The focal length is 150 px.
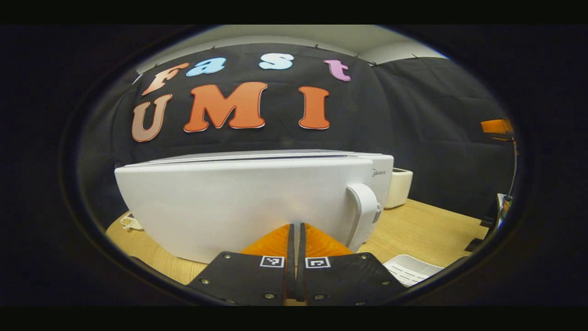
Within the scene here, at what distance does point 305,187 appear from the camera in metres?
0.141

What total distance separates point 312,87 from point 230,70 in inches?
17.95

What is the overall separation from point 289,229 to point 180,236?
145mm

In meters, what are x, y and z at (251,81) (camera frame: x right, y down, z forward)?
(-0.206, -0.484, 0.586)

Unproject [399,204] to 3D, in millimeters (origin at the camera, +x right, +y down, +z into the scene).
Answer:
(363, 144, 396)

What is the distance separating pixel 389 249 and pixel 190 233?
33.0 centimetres

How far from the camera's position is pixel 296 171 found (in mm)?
137

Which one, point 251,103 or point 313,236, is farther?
point 251,103

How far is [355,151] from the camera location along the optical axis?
32.94 inches

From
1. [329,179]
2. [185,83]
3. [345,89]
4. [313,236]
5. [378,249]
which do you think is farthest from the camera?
[345,89]

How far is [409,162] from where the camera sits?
0.734 metres

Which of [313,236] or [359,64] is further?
[359,64]

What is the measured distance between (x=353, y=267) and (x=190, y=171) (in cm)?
15.8

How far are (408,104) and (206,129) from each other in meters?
1.212

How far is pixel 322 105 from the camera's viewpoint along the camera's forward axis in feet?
2.363

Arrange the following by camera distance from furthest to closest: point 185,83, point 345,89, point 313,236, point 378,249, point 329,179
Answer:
point 345,89 > point 185,83 > point 378,249 > point 329,179 > point 313,236

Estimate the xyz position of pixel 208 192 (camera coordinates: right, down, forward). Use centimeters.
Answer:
(-8.4, 2.7, 12.5)

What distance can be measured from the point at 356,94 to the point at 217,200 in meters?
0.999

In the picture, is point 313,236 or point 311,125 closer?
point 313,236

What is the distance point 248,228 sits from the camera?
0.140 m

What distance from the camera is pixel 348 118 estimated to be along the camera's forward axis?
30.95 inches

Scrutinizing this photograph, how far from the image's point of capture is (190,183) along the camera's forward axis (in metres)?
0.119

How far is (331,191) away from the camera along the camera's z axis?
14.7cm
